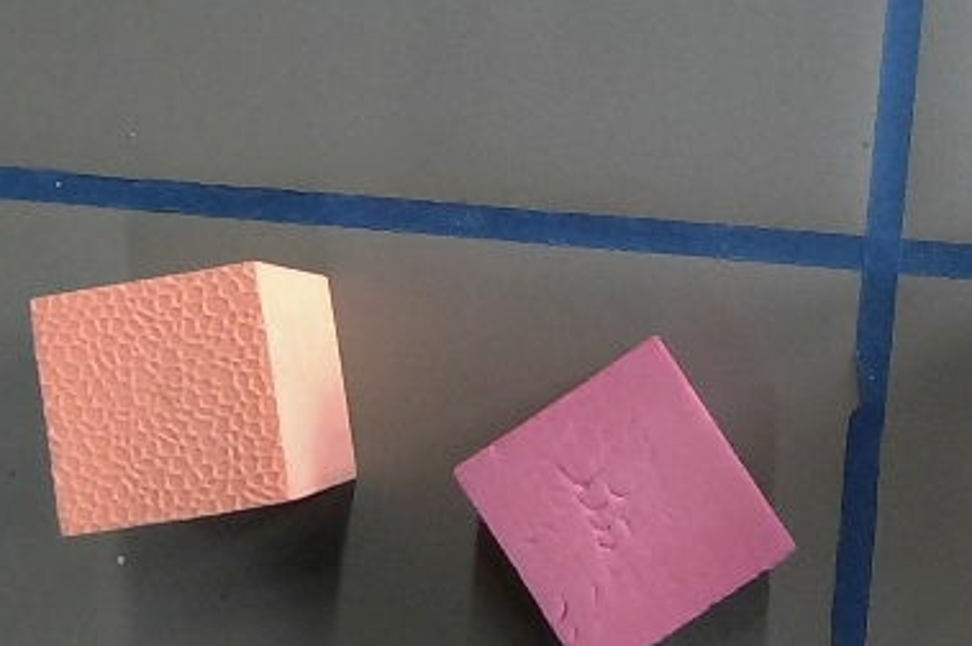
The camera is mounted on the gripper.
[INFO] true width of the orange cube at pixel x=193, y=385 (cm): 7.8
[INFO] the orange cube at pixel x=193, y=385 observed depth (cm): 29.1
